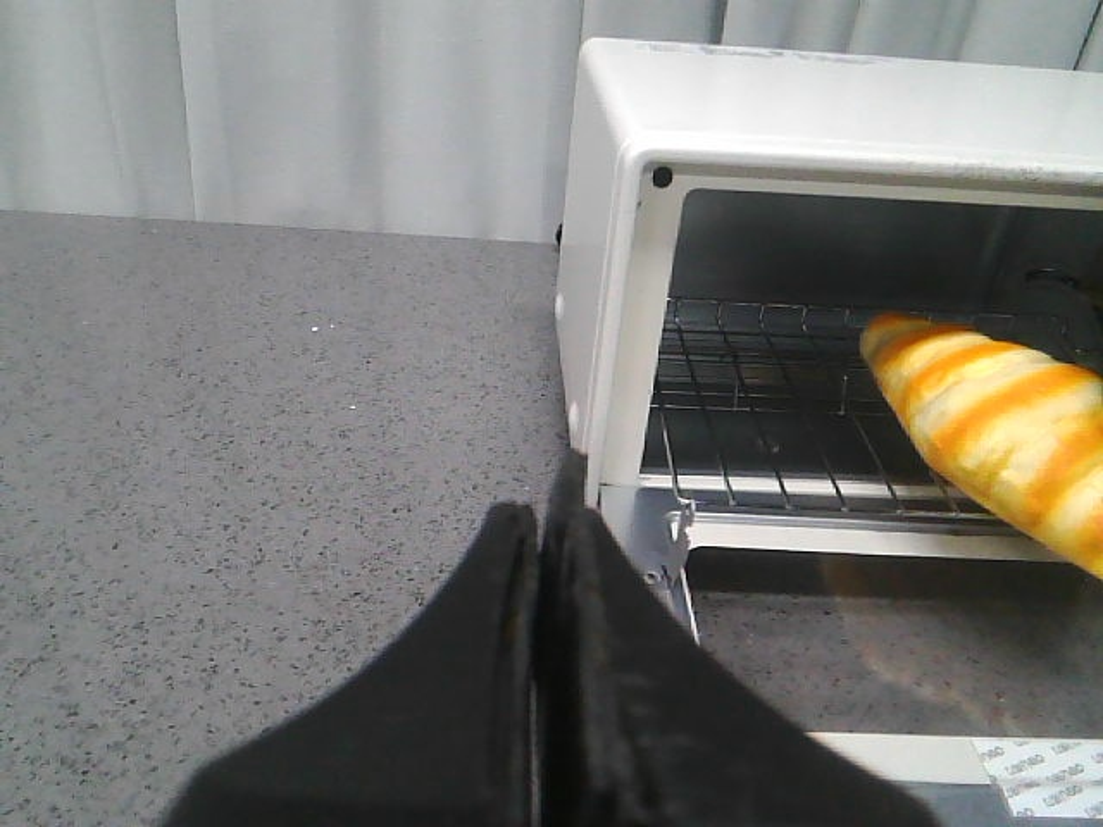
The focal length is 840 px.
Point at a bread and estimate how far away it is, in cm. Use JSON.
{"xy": [1005, 417], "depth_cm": 32.7}
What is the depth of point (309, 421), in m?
0.490
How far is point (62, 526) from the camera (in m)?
0.403
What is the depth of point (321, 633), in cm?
35.8
